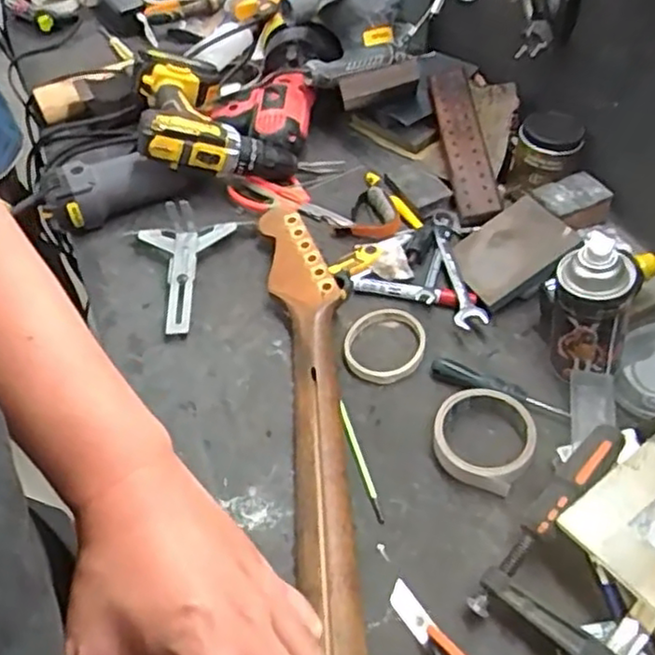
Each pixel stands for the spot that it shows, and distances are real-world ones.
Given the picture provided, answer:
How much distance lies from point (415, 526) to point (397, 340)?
8.22 inches

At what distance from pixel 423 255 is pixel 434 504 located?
298 millimetres

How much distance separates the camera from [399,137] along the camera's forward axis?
0.936 metres

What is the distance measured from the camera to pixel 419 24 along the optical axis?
38.69 inches

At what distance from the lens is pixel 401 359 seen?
0.706m

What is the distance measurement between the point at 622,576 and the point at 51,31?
1263mm

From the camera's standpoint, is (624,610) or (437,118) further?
(437,118)

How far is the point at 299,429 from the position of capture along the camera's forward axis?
640 millimetres

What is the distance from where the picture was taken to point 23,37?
49.31 inches

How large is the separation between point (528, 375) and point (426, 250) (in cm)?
19.1

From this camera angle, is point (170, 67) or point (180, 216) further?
point (170, 67)

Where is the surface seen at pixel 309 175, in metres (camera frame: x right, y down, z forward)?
(-0.024, -0.198, 0.907)

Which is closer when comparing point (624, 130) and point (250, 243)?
point (624, 130)

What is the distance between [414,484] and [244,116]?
574 millimetres

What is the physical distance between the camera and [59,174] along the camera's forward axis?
2.717 ft

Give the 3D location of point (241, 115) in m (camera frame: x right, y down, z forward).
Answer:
(-0.118, -0.291, 0.949)

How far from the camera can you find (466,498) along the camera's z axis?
609mm

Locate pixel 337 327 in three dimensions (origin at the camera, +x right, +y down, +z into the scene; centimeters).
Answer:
(1.1, 0.1, 74.3)

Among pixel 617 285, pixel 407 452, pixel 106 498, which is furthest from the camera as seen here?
pixel 407 452

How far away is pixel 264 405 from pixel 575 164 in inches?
17.36

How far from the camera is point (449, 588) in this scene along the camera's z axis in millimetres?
558

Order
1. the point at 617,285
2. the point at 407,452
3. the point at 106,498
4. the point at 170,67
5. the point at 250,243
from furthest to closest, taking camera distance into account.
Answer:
the point at 170,67 > the point at 250,243 > the point at 407,452 > the point at 617,285 > the point at 106,498

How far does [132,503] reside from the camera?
34.7 cm
